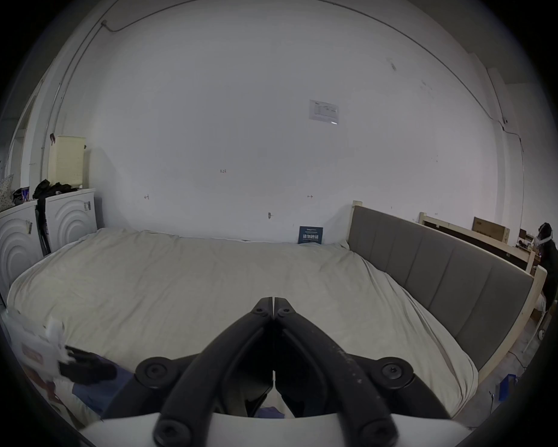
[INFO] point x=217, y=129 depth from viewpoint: 40.3 inches
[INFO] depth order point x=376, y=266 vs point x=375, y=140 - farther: point x=375, y=140
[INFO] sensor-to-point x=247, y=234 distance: 47.4 inches
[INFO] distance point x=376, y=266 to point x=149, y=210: 62.8 inches
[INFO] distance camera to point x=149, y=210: 43.2 inches
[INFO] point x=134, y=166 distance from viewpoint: 39.7 inches
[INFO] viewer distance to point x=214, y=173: 43.1 inches
